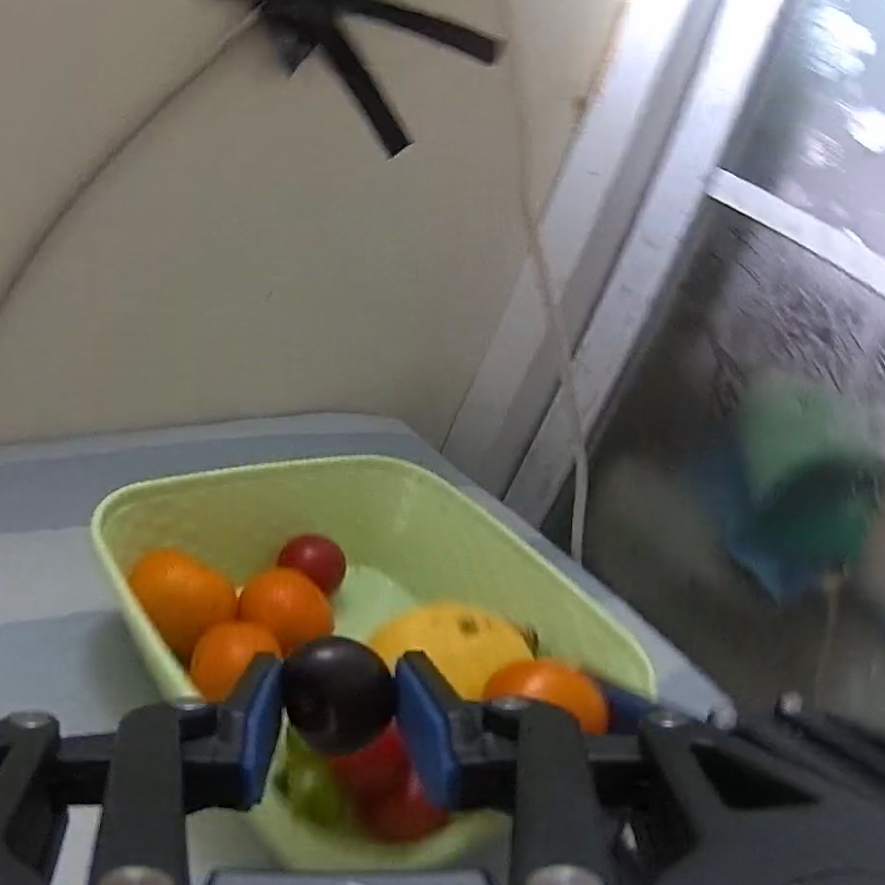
Input: Find the distance between the big yellow fruit at <469, 642> and the camera. Tell me briefly.
Output: The big yellow fruit at <469, 642> sits 22.9 centimeters from the camera.
Input: Find the distance between the small orange at <183, 594> and the camera. Tell me briefly.
Output: The small orange at <183, 594> sits 24.3 centimeters from the camera.
Input: Find the distance between the dark fruit at <339, 690> and the camera. Tell me briefly.
Output: The dark fruit at <339, 690> sits 13.5 centimeters from the camera.
Input: Find the distance between the light green basket and the camera. Tell me briefly.
Output: The light green basket sits 34.2 centimeters from the camera.
Input: Find the distance between the red fruit at <318, 554> and the camera. Tell me briefly.
Output: The red fruit at <318, 554> sits 30.1 centimeters from the camera.
Input: Not the length, the width: how wide is the dark fruit at <339, 690>? Tell me briefly.
Output: For the dark fruit at <339, 690>, the width is 2.1 centimeters.
